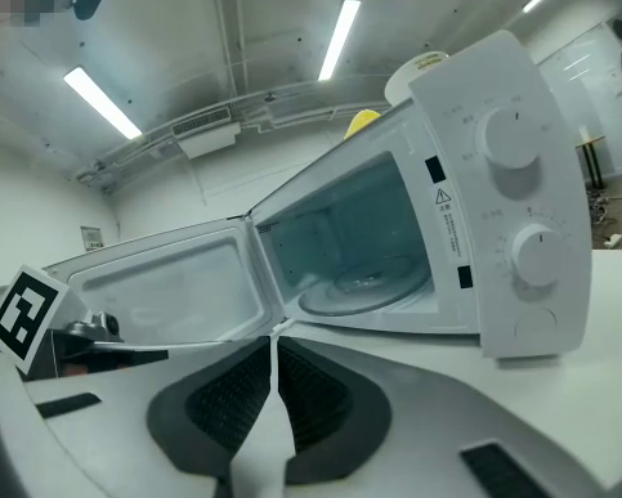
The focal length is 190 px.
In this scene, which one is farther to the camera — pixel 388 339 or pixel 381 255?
pixel 381 255

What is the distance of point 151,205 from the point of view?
2.66 m

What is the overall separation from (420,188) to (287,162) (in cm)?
336.3

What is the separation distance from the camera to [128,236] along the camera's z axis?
255.6cm

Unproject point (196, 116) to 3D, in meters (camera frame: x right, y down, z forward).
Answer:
(-1.567, -1.945, 2.152)

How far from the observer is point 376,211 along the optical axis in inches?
18.78

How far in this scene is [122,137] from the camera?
1750 mm

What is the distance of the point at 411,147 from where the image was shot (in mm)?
166

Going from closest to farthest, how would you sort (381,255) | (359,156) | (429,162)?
(429,162) < (359,156) < (381,255)

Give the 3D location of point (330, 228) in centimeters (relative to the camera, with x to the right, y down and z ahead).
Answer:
(5.5, -5.8, 55.3)

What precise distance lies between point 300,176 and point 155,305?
0.28m

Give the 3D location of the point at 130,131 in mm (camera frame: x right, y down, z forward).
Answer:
(-2290, -1593, 1637)

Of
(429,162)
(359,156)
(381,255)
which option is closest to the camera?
(429,162)

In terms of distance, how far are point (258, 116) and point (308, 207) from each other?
307.1 centimetres

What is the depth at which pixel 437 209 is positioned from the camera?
6.70 inches

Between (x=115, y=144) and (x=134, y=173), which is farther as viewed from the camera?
(x=134, y=173)

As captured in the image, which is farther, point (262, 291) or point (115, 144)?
point (115, 144)

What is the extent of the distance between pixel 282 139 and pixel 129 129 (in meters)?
2.43

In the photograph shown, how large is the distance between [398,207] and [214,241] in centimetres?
40.0

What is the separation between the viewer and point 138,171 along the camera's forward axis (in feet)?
8.38

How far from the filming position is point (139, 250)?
209 millimetres

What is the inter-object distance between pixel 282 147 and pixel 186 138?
1614 mm

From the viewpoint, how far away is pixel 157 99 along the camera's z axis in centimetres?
171.8
